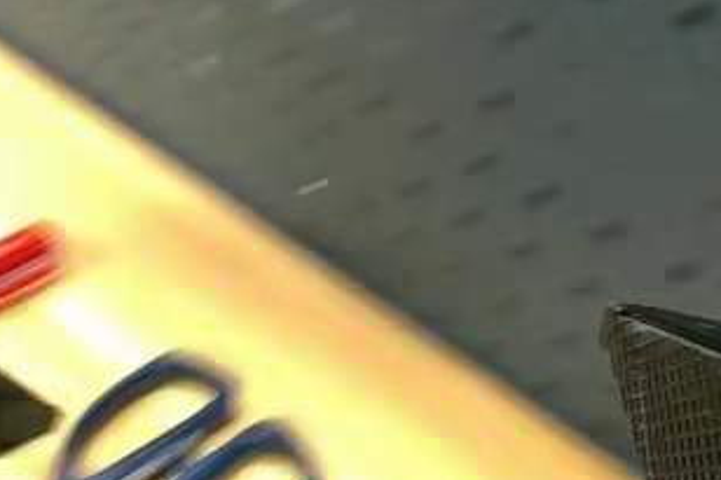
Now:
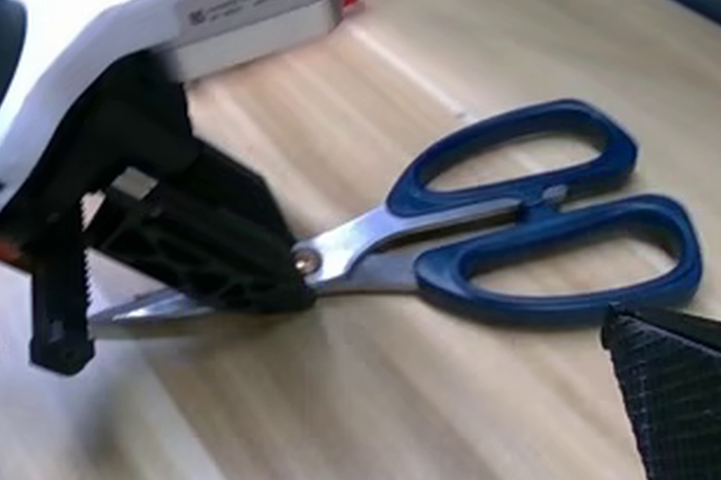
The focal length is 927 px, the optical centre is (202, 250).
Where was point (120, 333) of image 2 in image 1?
out of view
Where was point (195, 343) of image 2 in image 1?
out of view
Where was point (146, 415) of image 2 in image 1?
out of view
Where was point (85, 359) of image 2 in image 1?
out of view
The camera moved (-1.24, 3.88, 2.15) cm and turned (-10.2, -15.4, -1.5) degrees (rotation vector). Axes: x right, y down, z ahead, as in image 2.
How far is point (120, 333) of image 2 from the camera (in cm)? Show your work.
Match in image 1: out of view, so can't triangulate
Depth by eye ≈ 27.5 cm
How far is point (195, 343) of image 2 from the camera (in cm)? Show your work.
Match in image 1: out of view, so can't triangulate
Depth by eye ≈ 26.9 cm
